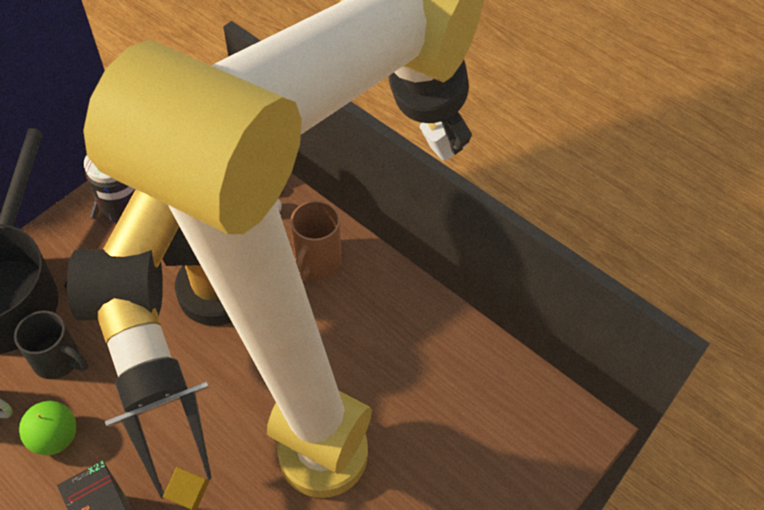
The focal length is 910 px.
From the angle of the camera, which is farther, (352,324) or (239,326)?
(352,324)

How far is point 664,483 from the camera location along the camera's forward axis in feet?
7.176

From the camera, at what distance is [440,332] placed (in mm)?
1362

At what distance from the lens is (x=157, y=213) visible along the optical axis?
1.155 meters

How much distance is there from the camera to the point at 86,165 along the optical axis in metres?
1.382

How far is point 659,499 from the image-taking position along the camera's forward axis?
2.165m

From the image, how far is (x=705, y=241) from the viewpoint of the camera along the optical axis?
2.586 meters

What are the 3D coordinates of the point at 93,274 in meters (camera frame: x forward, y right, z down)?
(1.127, -0.357, 0.024)

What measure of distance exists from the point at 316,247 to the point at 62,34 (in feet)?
2.468

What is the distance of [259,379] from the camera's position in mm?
1315

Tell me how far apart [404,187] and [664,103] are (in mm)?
1670

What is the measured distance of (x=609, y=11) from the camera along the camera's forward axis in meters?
3.122

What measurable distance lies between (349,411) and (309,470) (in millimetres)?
135

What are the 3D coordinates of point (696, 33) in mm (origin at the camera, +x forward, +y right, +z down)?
(3065, 1060, -744)

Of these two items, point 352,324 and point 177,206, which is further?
point 352,324

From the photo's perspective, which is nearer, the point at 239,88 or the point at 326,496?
the point at 239,88

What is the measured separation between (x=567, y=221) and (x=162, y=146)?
7.172 ft

